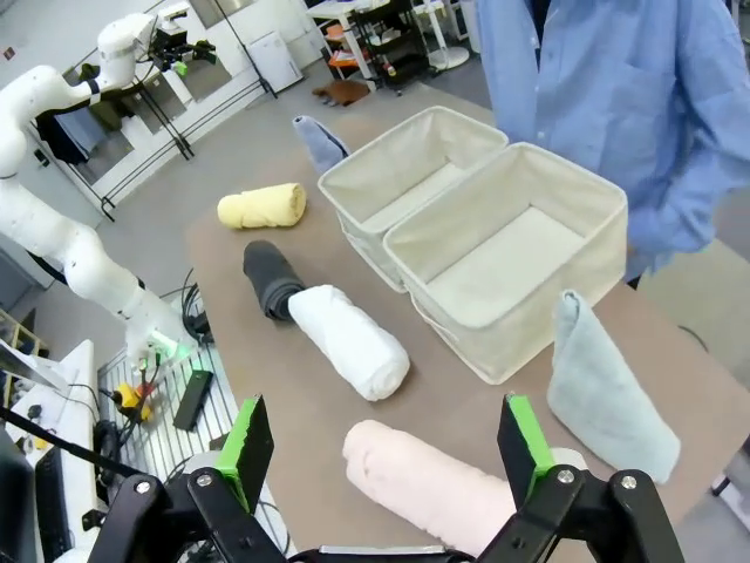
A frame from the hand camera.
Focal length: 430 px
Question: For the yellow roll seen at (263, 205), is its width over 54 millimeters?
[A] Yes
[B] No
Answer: [A]

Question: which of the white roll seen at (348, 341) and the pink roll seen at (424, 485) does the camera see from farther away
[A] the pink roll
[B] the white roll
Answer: [B]

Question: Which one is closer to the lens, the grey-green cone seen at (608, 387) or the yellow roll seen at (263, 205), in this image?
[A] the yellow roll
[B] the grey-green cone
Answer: [B]

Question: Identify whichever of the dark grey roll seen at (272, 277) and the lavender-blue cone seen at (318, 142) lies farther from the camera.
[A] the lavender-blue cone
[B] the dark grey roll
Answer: [A]

